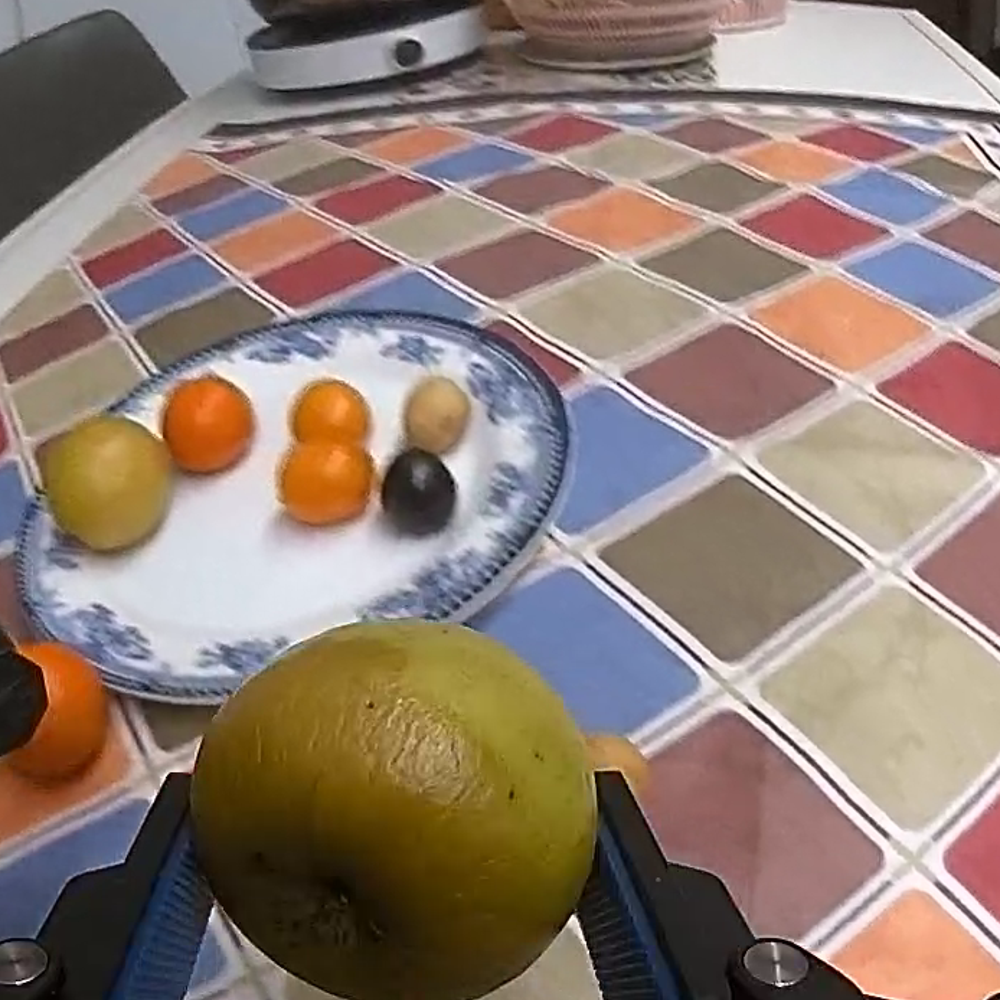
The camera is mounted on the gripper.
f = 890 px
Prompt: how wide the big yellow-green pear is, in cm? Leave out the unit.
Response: 4.6

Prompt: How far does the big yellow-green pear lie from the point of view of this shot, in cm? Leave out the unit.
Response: 8.5

